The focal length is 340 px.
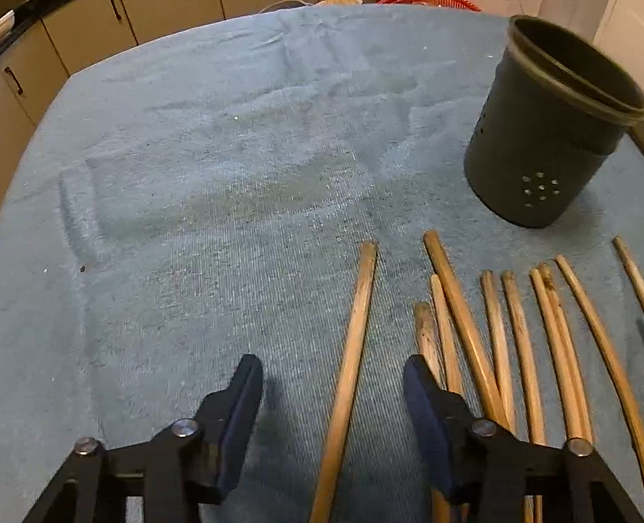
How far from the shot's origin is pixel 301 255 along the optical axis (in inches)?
6.66

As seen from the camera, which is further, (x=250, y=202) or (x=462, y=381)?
(x=250, y=202)

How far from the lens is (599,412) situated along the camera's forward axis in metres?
0.121

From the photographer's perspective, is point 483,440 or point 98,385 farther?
point 98,385

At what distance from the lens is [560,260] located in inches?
6.38

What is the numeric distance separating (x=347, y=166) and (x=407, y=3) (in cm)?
78.1

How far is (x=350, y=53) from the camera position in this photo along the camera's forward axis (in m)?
0.268

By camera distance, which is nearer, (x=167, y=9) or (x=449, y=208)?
(x=449, y=208)

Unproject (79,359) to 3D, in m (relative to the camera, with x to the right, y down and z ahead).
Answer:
(-0.131, 0.051, 0.144)

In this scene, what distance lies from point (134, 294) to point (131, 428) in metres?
0.070

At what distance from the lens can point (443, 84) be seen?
24.3 centimetres

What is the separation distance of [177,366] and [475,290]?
148 millimetres

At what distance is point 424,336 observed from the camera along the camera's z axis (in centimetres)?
14.4

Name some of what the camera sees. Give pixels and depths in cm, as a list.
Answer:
- worktop (219, 161): 20.4 cm
- holder (550, 128): 11.9 cm
- stick (344, 395): 13.2 cm

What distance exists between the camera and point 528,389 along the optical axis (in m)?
0.128

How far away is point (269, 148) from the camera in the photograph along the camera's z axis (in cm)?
20.7

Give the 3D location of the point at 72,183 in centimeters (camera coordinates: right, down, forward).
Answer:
(-19.2, -6.2, 20.7)

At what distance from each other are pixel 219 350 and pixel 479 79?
0.297 metres
